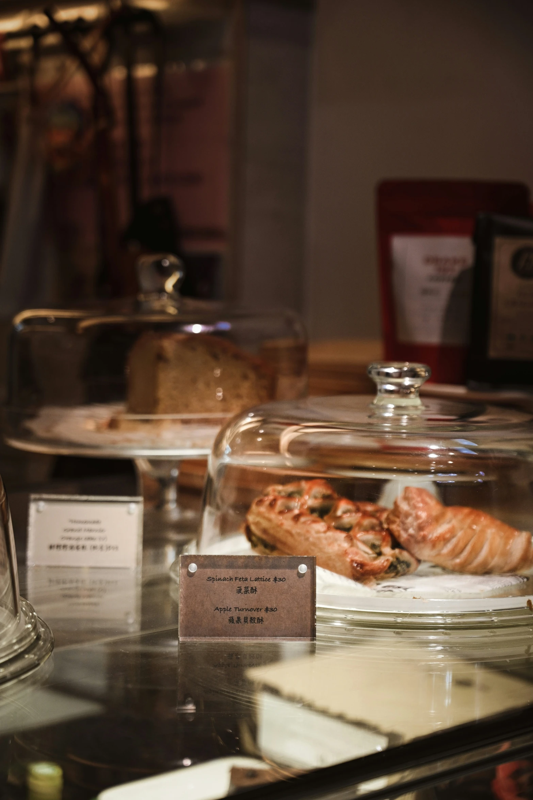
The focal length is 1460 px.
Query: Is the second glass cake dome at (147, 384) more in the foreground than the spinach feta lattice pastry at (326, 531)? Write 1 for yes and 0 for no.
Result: 0
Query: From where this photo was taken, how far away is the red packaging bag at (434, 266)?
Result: 149.6cm
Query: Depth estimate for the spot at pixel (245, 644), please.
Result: 94.1cm
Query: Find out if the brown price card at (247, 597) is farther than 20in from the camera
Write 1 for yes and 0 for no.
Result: 1
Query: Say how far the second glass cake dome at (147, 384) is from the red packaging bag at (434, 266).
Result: 33.7cm
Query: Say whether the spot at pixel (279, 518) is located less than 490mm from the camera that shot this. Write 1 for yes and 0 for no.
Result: 0
